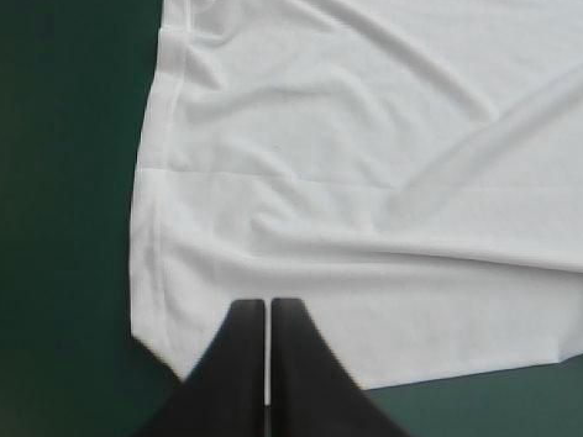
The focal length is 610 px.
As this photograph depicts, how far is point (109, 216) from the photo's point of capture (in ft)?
1.306

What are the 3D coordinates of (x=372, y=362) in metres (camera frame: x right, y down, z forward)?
(0.048, 0.086, 0.377)

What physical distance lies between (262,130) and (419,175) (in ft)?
0.374

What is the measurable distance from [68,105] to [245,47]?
137 mm

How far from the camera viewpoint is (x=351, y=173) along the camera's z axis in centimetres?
42.4

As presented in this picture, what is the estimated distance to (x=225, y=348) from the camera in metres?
0.095

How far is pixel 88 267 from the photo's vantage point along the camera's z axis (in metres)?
0.384

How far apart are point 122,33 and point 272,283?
0.744 ft

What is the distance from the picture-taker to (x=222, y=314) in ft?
1.242

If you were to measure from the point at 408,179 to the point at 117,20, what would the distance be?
0.825 ft

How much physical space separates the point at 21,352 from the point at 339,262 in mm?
200

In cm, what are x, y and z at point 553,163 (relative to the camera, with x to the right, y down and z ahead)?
(18.5, -3.9, 44.0)

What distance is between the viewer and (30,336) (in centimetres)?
36.5

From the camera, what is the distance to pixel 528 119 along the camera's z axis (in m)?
0.451

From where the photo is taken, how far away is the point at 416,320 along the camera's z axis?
0.390 metres

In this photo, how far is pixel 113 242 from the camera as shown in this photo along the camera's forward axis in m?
0.392

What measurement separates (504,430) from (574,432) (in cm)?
4.1

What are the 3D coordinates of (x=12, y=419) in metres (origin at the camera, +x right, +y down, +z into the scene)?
(-0.156, 0.113, 0.348)
